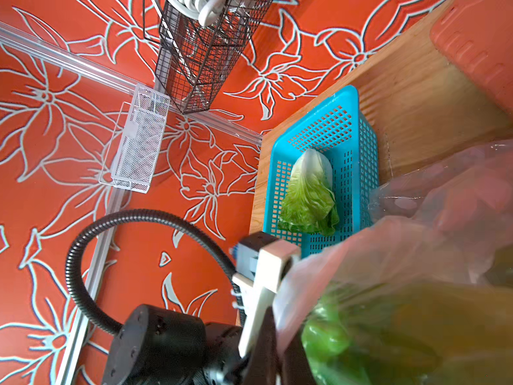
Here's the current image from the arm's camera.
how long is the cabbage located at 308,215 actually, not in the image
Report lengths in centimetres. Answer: 16.3 cm
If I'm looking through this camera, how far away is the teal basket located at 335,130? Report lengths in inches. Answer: 17.9 in
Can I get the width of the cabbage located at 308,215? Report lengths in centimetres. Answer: 10.4 cm
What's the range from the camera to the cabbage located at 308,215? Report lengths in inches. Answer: 16.5 in
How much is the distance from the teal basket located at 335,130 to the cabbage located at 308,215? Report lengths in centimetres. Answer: 17.4 cm
